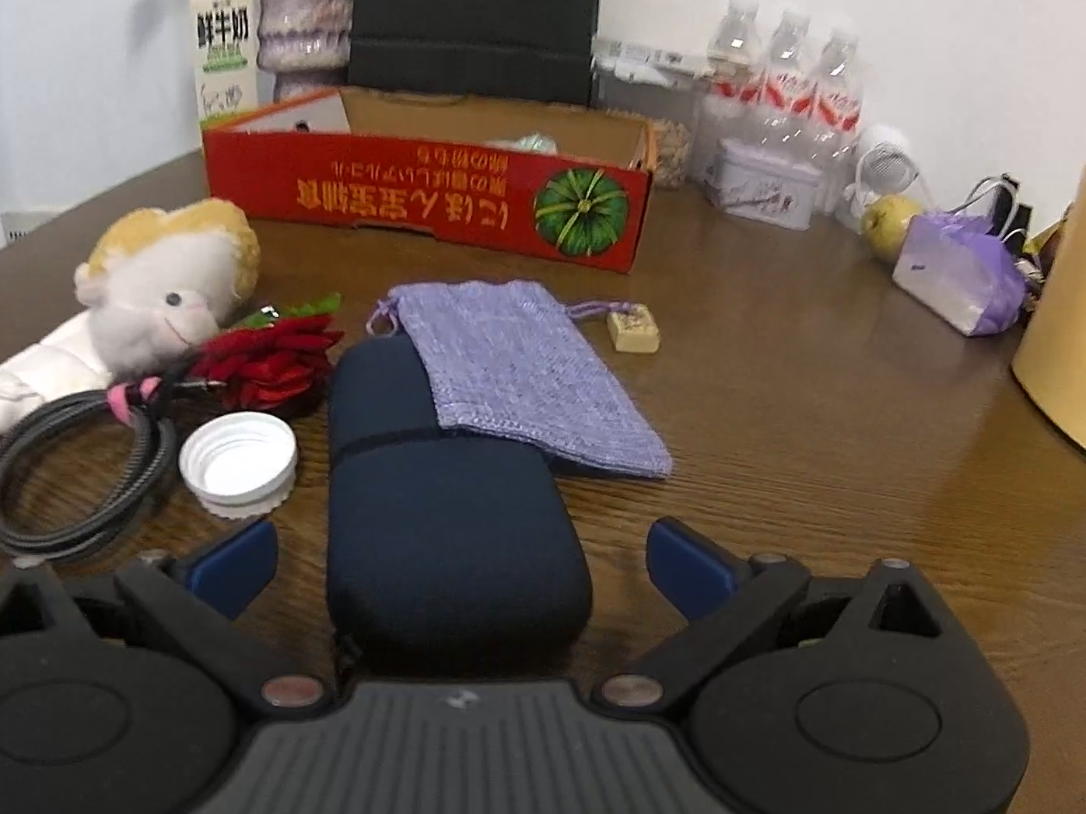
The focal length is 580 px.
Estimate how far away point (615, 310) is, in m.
0.29
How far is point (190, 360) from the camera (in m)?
0.21
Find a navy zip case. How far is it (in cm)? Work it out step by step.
Position in the image: (445, 509)
Opposite edges: (329, 501), (562, 505)
Span in pixels = √((562 - 329)² + (505 - 501)²) = 233 px
Real span ≈ 6.8 cm
Distance from the camera = focal length × real span / span in pixels = 580 × 6.8 / 233 = 16.9 cm
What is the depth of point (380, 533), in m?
0.15
